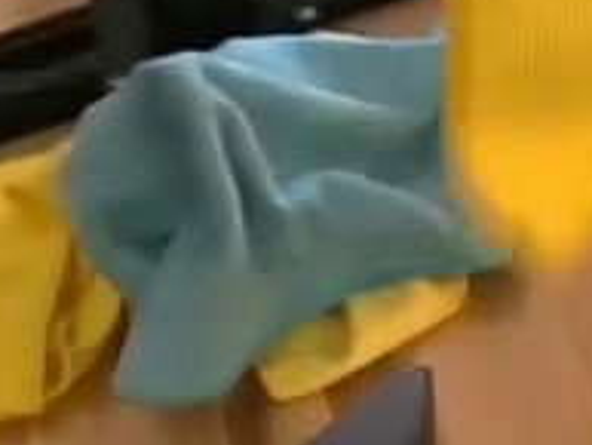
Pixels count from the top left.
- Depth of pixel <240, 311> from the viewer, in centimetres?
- 41.6 cm.
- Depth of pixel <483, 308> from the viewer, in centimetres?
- 43.8 cm.
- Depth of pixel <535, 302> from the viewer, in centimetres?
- 43.1 cm.
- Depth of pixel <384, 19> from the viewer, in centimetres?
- 57.5 cm.
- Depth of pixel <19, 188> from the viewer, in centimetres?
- 52.0 cm.
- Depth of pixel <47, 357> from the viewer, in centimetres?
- 47.6 cm.
